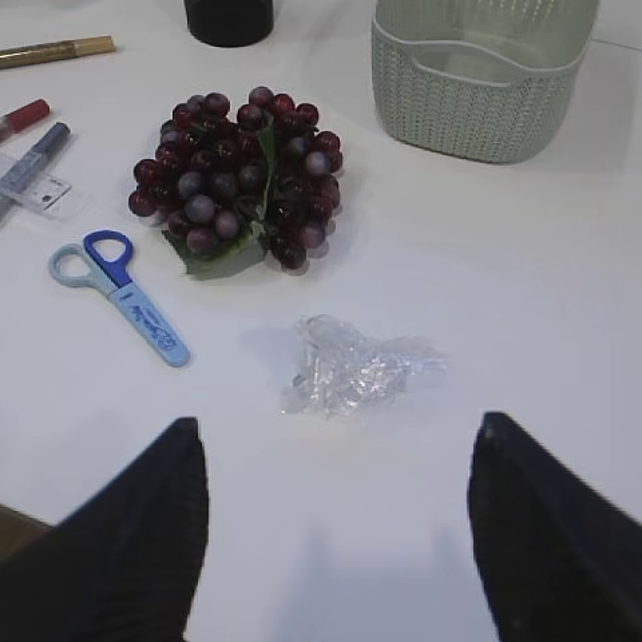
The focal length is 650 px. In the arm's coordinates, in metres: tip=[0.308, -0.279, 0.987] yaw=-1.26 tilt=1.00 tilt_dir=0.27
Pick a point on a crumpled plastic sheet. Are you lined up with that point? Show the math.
Crumpled plastic sheet: pixel (353, 364)
Where the gripper would land if lowered vertically: (298, 609)
Gap right in the picture ≈ 0.031 m
Gap up in the picture ≈ 0.131 m
Picture right, in the arm's axes = (cos(yaw), sin(yaw)) = (cos(-1.26), sin(-1.26)) = (0.306, -0.952)
Picture up, in the arm's axes = (-sin(yaw), cos(yaw)) = (0.952, 0.306)
Move = gap right × picture right + gap up × picture up = 0.031 × (0.306, -0.952) + 0.131 × (0.952, 0.306) = (0.134, 0.011) m
Goal = tip + move = (0.308, -0.279) + (0.134, 0.011) = (0.442, -0.268) m
Distance to move = √(0.134² + 0.011²) = 0.134 m
Lined up (within 0.02 m)? 0.134 ≥ 0.02, so no
